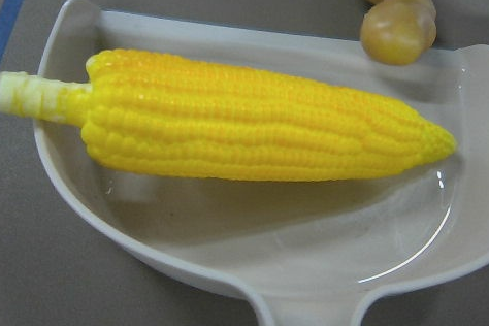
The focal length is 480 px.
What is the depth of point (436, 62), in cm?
28.5
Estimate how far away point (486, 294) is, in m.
0.23
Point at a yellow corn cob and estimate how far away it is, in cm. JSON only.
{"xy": [163, 115], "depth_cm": 18.3}
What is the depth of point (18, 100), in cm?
17.9
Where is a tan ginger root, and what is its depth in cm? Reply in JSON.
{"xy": [399, 30], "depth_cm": 26.6}
